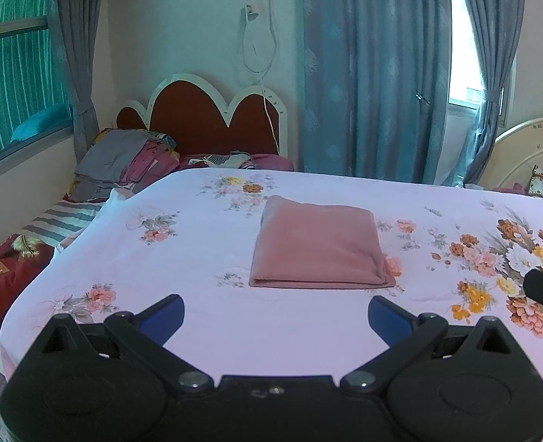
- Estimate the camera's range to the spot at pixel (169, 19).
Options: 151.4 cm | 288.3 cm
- 151.4 cm
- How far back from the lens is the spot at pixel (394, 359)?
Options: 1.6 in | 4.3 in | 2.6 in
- 2.6 in
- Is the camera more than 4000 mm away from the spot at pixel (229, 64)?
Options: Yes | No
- No
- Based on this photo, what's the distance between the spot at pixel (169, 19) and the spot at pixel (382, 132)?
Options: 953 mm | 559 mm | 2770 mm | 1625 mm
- 1625 mm
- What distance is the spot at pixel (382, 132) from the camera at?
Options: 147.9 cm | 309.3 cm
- 147.9 cm
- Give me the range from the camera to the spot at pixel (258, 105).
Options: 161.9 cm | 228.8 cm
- 161.9 cm
